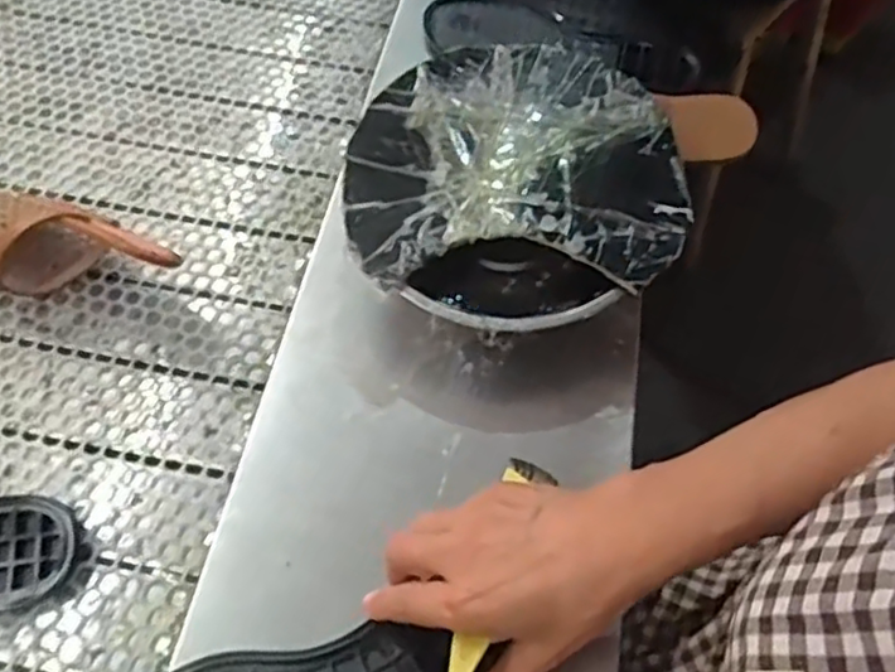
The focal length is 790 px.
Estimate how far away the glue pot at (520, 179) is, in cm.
57.7
